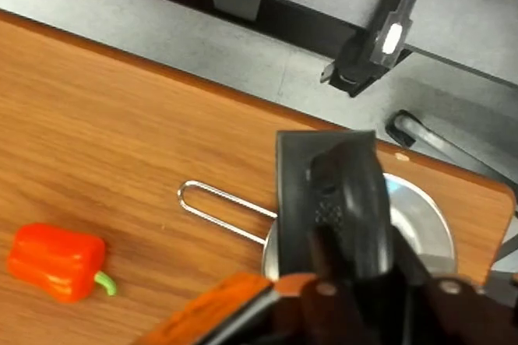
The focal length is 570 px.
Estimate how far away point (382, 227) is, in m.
0.143
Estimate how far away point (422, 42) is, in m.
0.410
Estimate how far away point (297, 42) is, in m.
1.083
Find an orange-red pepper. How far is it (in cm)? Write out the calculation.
Pixel: (57, 254)
Endpoints: (10, 251), (107, 276)
Span in pixels = sqrt((107 - 10)**2 + (276 - 251)**2) = 100 px
True span ~ 6.5 cm
Distance = focal length * true span / span in pixels = 570 * 6.5 / 100 = 37.0 cm
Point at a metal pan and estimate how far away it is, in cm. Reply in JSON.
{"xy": [417, 219], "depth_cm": 40.6}
